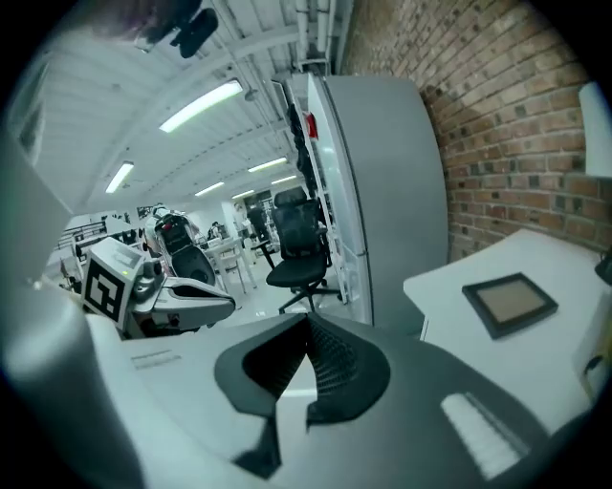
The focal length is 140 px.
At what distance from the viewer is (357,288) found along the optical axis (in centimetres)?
75.6

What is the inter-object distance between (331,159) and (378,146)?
0.218 metres

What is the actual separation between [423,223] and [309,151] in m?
0.913

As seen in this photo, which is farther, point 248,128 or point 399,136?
point 248,128

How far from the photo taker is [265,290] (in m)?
1.924

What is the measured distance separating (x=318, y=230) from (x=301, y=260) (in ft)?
1.407

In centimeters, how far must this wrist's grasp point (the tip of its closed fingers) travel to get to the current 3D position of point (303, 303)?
148.2

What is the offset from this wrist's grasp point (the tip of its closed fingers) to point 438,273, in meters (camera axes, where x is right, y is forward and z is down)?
(0.304, 0.153, 0.018)

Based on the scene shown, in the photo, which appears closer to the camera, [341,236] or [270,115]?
[341,236]

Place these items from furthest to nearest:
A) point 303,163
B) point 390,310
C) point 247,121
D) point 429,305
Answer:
1. point 247,121
2. point 303,163
3. point 390,310
4. point 429,305

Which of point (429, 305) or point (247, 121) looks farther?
point (247, 121)

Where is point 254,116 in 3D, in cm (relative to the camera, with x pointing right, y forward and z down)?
(-99.2, 211.2, -237.7)

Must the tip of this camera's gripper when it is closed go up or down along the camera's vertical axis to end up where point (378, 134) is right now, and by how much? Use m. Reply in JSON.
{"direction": "up", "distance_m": 0.510}

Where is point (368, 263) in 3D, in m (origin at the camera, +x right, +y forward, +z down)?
(0.281, 0.636, 0.096)

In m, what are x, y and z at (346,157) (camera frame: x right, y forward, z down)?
(0.157, 0.526, -0.346)

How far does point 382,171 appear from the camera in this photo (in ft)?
1.745

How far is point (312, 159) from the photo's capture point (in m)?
1.000

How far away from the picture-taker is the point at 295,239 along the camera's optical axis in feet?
4.895

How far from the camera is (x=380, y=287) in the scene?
0.666 metres

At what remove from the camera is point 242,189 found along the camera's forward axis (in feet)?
12.188

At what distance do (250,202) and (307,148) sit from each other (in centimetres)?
325.9

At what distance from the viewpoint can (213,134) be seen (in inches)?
86.44

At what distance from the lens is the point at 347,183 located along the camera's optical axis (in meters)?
0.553

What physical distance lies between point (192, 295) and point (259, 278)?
2.354 m

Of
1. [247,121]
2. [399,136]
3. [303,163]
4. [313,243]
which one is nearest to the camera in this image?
[399,136]

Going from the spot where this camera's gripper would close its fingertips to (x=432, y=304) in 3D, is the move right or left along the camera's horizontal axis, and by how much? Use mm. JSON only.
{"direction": "right", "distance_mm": 230}

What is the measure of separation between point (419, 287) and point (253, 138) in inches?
142.24
